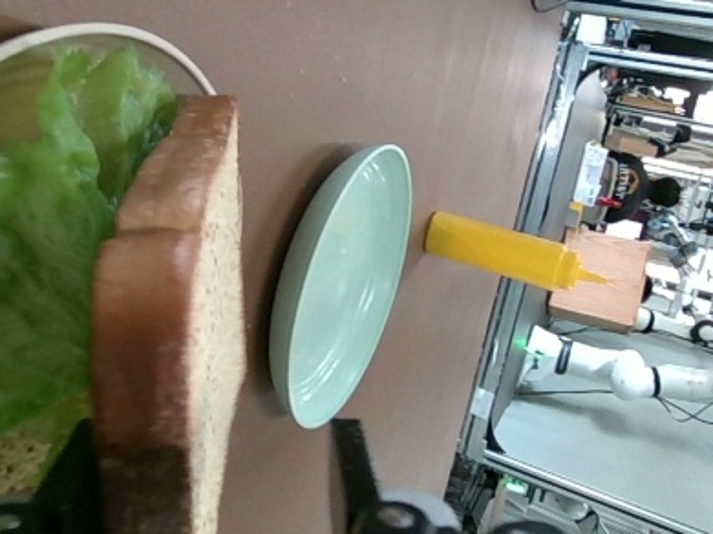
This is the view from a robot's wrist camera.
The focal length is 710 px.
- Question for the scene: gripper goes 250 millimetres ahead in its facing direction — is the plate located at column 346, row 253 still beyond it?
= yes
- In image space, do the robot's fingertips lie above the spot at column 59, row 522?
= yes
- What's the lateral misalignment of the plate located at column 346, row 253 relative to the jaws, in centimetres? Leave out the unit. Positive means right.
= +6.9
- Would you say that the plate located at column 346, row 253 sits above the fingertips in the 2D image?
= yes
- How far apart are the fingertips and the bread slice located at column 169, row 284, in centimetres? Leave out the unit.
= 6.4
